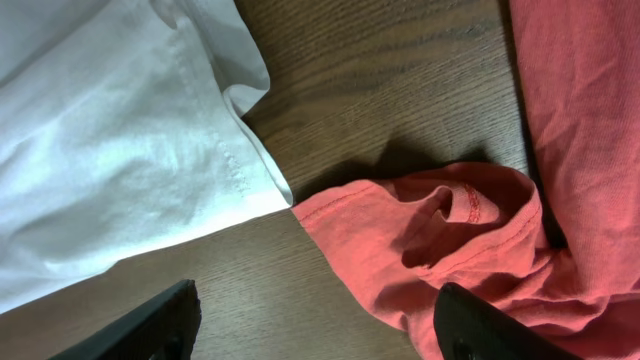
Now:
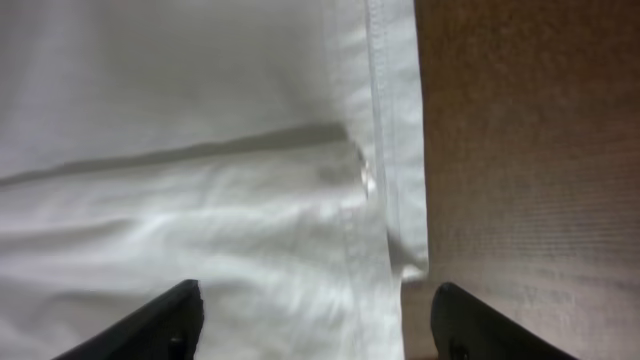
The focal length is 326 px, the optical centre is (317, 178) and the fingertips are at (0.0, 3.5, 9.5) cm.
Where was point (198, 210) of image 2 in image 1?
[64, 108]
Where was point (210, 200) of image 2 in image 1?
[66, 93]
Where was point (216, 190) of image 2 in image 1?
[64, 81]
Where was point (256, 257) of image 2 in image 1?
[127, 132]
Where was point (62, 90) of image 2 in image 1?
out of view
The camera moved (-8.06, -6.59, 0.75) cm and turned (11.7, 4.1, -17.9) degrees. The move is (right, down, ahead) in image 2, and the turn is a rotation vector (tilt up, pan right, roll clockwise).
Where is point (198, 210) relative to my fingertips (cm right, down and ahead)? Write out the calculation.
Same point in image 1: (64, 108)
Lens distortion: small
Without the rotation = (64, 108) rotated by (-11.7, -4.1, 17.9) degrees = (63, 95)
Parallax in x = 63 - 198 = -135 px
Pixels from centre = 63 - 317 = -254 px
Depth = (focal length * move right - pixels from centre * move ahead) / parallax = (326 * (-8.06) - (-254) * 0.75) / (-135) = (-2627.56 - (-190.5)) / (-135) = -2437.06 / (-135) = 18.1 cm
Right of the camera = (x - centre x) * depth / focal length = (198 - 317) * 18.1 / 326 = -6.6 cm
Down from the camera = (y - centre y) * depth / focal length = (210 - 178) * 18.1 / 326 = 1.8 cm
From the fingertips = (right, down, depth) - fingertips = (-6.6, 1.8, 18.1) - (0.0, 3.5, 9.5) = (-6.6, -1.7, 8.6) cm
Between the fingers? no
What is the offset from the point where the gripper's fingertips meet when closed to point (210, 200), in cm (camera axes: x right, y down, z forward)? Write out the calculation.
Same point in image 1: (66, 93)
Lens distortion: small
Without the rotation = (66, 93) rotated by (-11.7, -4.1, 17.9) degrees = (72, 82)
Parallax in x = 72 - 210 = -138 px
Pixels from centre = 72 - 317 = -245 px
Depth = (focal length * move right - pixels from centre * move ahead) / parallax = (326 * (-8.06) - (-245) * 0.75) / (-138) = (-2627.56 - (-183.75)) / (-138) = -2443.81 / (-138) = 17.7 cm
Right of the camera = (x - centre x) * depth / focal length = (210 - 317) * 17.7 / 326 = -5.8 cm
Down from the camera = (y - centre y) * depth / focal length = (200 - 178) * 17.7 / 326 = 1.2 cm
From the fingertips = (right, down, depth) - fingertips = (-5.8, 1.2, 17.7) - (0.0, 3.5, 9.5) = (-5.8, -2.3, 8.2) cm
Between the fingers? no
